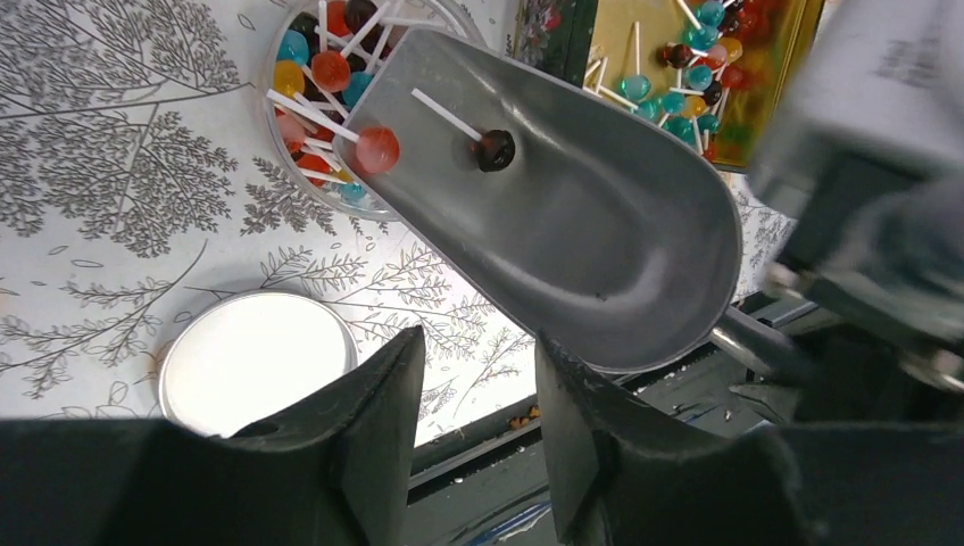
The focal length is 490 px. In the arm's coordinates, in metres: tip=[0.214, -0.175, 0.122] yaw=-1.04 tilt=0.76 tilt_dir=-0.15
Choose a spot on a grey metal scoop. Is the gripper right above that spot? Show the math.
Grey metal scoop: pixel (590, 236)
Going straight down, the gripper lands at: (363, 255)
Gap right in the image ~ 0.064 m
Gap up in the image ~ 0.020 m
Image right, in the arm's axes = (cos(yaw), sin(yaw)) = (cos(-1.04), sin(-1.04)) = (0.506, -0.862)
Image up, in the arm's axes = (-sin(yaw), cos(yaw)) = (0.862, 0.506)
Move = gap right * image right + gap up * image up = 0.064 * (0.506, -0.862) + 0.020 * (0.862, 0.506) = (0.050, -0.045) m
New position = tip + move = (0.214, -0.175) + (0.050, -0.045) = (0.264, -0.220) m
Length of the move = sqrt(0.050**2 + (-0.045)**2) = 0.067 m
Lined up (within 0.02 m)? 0.067 >= 0.02, so no
